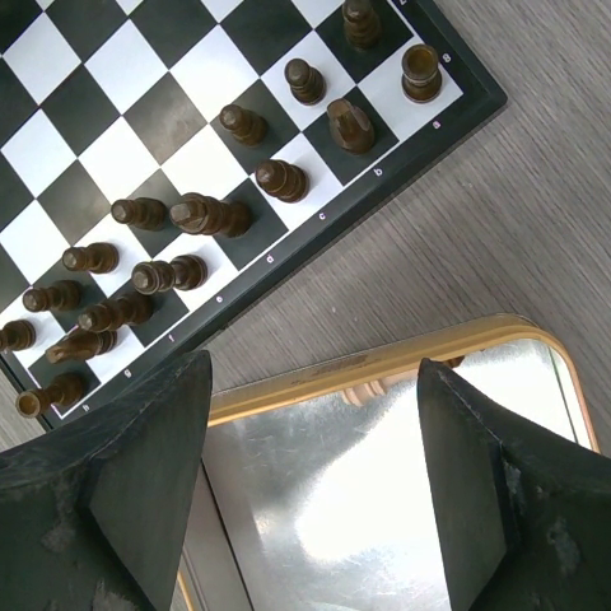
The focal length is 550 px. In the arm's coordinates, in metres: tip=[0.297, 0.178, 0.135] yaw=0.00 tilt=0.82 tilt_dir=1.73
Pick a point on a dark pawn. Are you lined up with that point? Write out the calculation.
Dark pawn: at (283, 178)
Spot straight below the gripper: (359, 324)
Error right in the image ~ -0.025 m
Error up in the image ~ 0.063 m
Image right, in the arm's axes = (cos(yaw), sin(yaw)) = (cos(0.00), sin(0.00)) = (1.000, 0.000)
Image up, in the arm's axes = (-sin(yaw), cos(yaw)) = (0.000, 1.000)
Move = error right * image right + error up * image up = -0.025 * (1.000, 0.000) + 0.063 * (0.000, 1.000) = (-0.025, 0.063) m
New position = tip + move = (0.297, 0.178) + (-0.025, 0.063) = (0.272, 0.241) m
Length of the move = sqrt((-0.025)**2 + 0.063**2) = 0.068 m
Lined up (within 0.02 m)? 0.068 >= 0.02, so no
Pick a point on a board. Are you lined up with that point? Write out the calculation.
Board: at (38, 115)
Spot straight below the gripper: (359, 324)
Error right in the image ~ -0.159 m
Error up in the image ~ 0.104 m
Image right, in the arm's axes = (cos(yaw), sin(yaw)) = (cos(0.00), sin(0.00)) = (1.000, 0.000)
Image up, in the arm's axes = (-sin(yaw), cos(yaw)) = (0.000, 1.000)
Move = error right * image right + error up * image up = -0.159 * (1.000, 0.000) + 0.104 * (0.000, 1.000) = (-0.159, 0.104) m
New position = tip + move = (0.297, 0.178) + (-0.159, 0.104) = (0.138, 0.282) m
Length of the move = sqrt((-0.159)**2 + 0.104**2) = 0.190 m
Lined up (within 0.02 m)? 0.190 >= 0.02, so no
